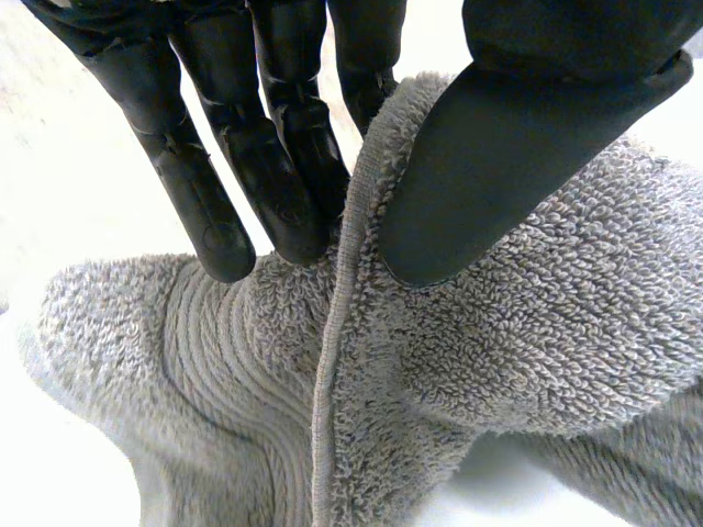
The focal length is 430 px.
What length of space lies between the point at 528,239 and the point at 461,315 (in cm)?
2.7

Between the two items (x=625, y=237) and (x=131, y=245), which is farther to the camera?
(x=131, y=245)

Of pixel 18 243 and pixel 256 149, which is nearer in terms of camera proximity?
pixel 256 149

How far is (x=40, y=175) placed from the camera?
0.59 meters

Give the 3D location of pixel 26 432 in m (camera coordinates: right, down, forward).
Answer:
(-0.233, 0.118, 0.306)

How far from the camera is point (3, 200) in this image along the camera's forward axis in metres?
0.58

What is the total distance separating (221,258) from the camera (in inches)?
4.70

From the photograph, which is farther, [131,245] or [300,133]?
[131,245]

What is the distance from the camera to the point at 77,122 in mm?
583

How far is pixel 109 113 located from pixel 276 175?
1.964 feet

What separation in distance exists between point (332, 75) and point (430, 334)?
2.108 feet

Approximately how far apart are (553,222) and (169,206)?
2.109ft

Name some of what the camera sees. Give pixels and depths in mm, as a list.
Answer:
- towel [528, 318]: 118 mm

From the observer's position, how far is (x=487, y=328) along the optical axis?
12.0cm

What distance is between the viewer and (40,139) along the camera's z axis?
574 millimetres

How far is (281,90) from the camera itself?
0.13 metres

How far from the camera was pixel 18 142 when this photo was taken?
56.6 cm

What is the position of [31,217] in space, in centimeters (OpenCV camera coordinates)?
(-45.0, -6.9, 59.8)
